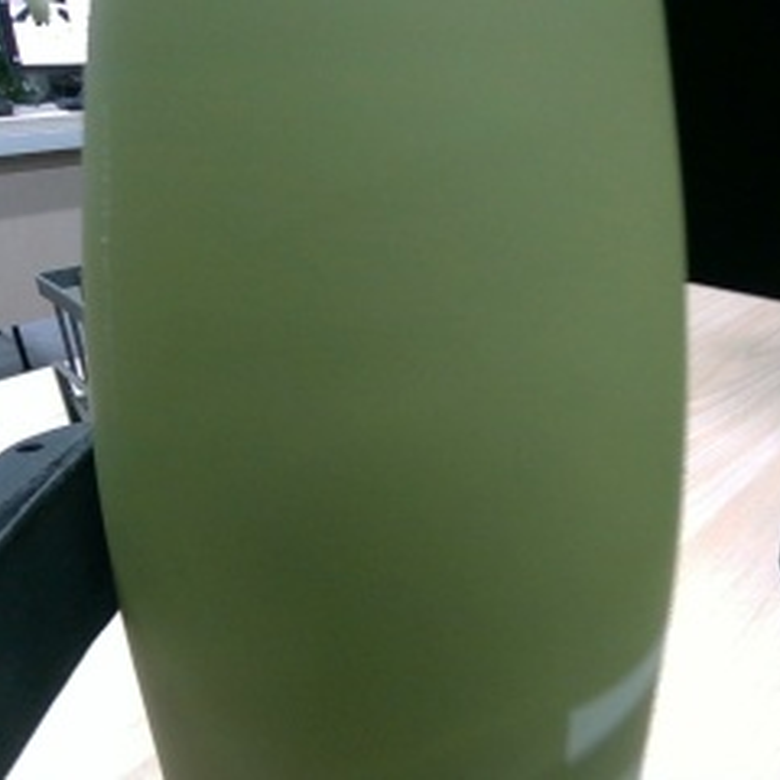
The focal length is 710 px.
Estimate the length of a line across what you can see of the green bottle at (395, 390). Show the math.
Physical span ≈ 5.0 cm
Endpoints: (92, 390), (684, 390)
Apparent span = 684 - 92 = 592 px
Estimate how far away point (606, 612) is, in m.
0.066
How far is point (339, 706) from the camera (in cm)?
6.3
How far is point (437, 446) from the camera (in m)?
0.054
